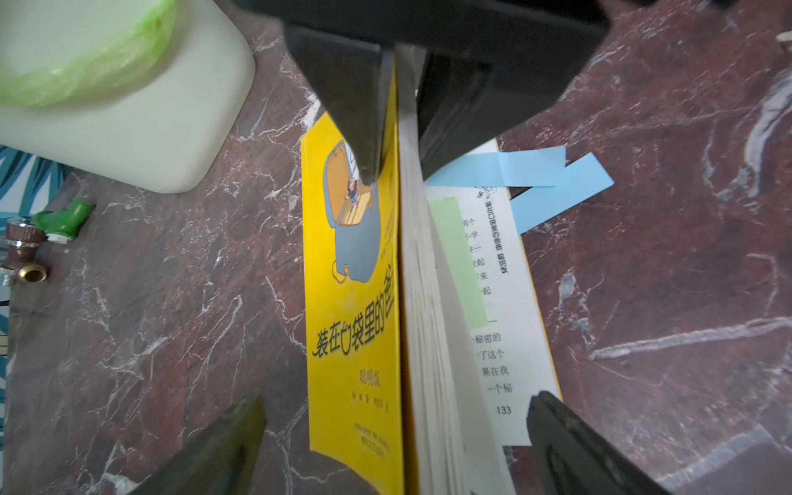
Compute the distance between the fingertips and the book at <351, 300>.
Answer:
2.8 inches
Robot, is the green sticky note at <459, 262> under 6 inches from your finger tips? True or false?
Answer:
true
